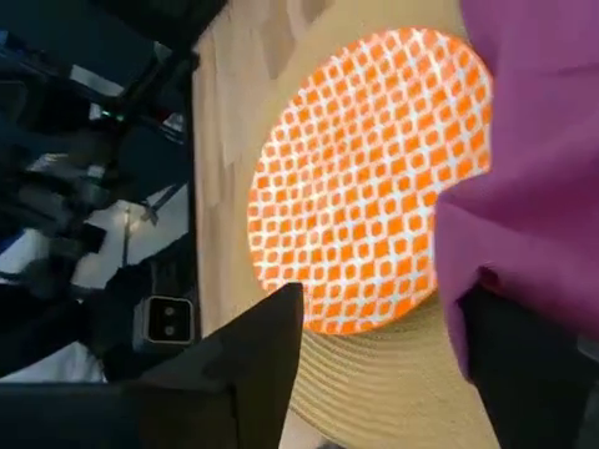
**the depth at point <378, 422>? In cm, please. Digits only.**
22.9

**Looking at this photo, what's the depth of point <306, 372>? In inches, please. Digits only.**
10.9

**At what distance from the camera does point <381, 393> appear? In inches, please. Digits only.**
9.1

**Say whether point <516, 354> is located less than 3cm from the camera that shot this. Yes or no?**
No

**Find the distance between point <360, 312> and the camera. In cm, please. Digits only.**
24.0

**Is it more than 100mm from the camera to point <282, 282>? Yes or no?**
Yes

